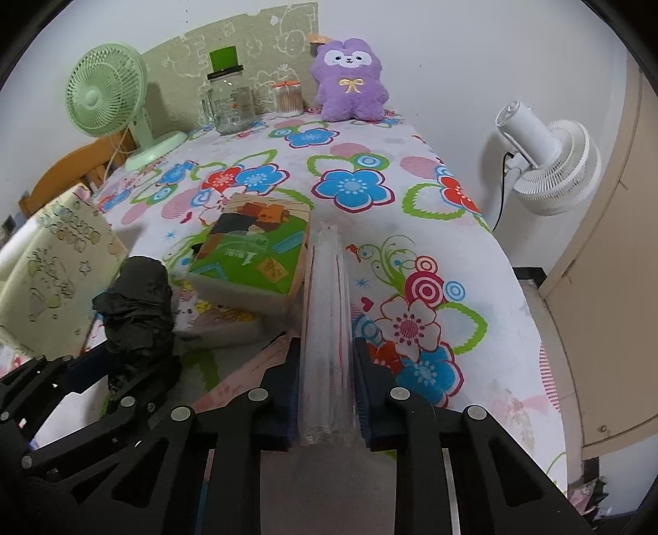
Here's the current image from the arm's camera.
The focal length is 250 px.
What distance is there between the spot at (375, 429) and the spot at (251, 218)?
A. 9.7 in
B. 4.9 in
B.
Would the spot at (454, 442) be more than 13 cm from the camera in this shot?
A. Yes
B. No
B.
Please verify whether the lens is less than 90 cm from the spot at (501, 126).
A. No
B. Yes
B.
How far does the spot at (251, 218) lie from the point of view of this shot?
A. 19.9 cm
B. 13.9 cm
B.
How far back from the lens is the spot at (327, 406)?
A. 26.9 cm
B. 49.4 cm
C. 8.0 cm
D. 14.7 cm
C.
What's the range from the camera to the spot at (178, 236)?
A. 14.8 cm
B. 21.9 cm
B.
